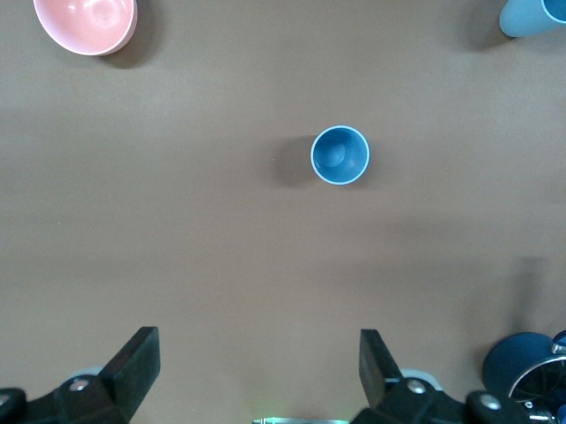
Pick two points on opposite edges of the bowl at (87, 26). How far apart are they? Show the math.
Real span ≈ 12.3 cm
Edges: (43, 27), (134, 27)
Span in the image = 134 − 43 = 91 px
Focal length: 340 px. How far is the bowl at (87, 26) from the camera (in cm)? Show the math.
Depth = focal length × real span / span in the image = 340 × 12.3 / 91 = 46.0 cm
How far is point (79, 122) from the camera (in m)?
0.549
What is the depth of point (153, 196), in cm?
57.7
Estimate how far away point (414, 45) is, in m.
0.522
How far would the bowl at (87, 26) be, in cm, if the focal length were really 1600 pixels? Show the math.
Depth = focal length × real span / span in the image = 1600 × 12.3 / 91 = 216.3 cm
